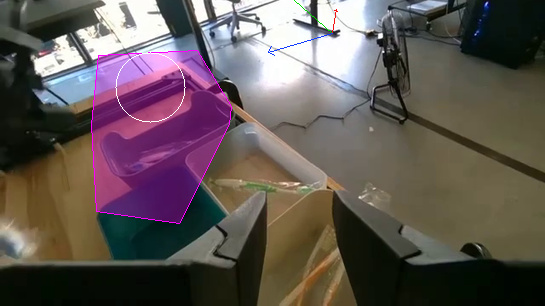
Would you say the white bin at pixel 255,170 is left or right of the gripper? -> left
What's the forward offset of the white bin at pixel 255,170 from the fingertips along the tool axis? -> 12.7 inches
